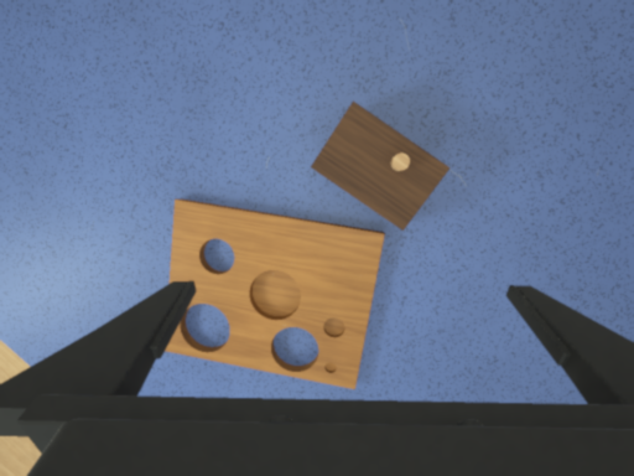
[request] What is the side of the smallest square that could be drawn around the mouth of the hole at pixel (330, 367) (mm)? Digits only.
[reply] 10
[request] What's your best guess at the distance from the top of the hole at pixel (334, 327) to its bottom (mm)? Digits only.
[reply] 5
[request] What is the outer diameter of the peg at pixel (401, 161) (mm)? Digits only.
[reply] 11
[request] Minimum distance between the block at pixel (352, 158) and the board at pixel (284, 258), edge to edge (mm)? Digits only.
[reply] 11
